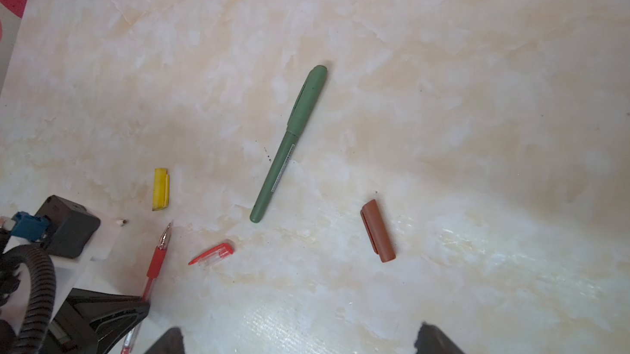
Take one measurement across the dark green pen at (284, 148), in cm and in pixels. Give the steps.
Real span ≈ 13.8 cm
Edges: (253, 221), (321, 65)
Span in pixels = √((321 − 253)² + (221 − 65)²) = 170 px
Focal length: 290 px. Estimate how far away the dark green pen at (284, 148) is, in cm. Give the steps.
Depth = focal length × real span ÷ span in pixels = 290 × 13.8 ÷ 170 = 23.5 cm
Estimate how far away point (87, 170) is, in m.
0.363
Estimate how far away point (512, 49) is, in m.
0.200
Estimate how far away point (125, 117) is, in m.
0.346
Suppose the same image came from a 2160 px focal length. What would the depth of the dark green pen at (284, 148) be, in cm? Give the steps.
Depth = focal length × real span ÷ span in pixels = 2160 × 13.8 ÷ 170 = 175.3 cm
